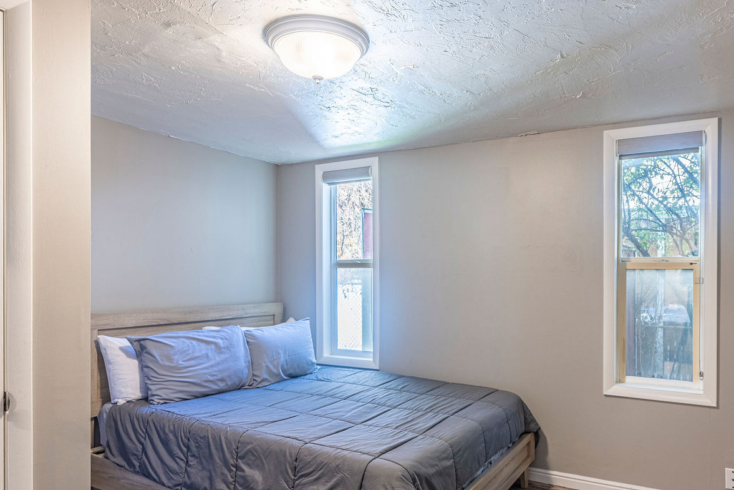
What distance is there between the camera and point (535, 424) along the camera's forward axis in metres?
3.17

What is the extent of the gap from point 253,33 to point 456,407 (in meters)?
2.16

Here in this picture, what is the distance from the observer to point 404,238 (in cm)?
391

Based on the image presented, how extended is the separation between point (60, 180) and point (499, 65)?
1.84 m

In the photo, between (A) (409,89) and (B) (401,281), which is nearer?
(A) (409,89)

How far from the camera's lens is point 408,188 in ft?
12.9

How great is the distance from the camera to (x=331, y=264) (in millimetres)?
4444

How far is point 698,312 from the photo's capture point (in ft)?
9.34

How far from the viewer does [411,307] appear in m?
3.84

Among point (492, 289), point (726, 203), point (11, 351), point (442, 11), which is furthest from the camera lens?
point (492, 289)

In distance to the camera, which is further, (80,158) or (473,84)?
(473,84)

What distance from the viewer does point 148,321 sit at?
11.6 feet

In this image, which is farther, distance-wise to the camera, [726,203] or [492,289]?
[492,289]

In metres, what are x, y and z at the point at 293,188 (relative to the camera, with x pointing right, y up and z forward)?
(-0.62, 0.47, 4.61)

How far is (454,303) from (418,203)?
2.68ft

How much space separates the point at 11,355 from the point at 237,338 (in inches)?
77.3

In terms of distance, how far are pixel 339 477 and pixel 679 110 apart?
2717 mm

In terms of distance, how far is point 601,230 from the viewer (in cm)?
308

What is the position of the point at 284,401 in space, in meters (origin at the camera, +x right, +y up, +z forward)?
(-0.49, -0.97, 3.06)

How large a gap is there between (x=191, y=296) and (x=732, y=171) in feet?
12.1

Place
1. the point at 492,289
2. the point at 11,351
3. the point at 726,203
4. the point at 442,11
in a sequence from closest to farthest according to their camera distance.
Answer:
the point at 11,351 → the point at 442,11 → the point at 726,203 → the point at 492,289

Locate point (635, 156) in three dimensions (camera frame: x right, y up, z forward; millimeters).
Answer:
(1748, 557, 3132)

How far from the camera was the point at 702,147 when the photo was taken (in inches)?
113
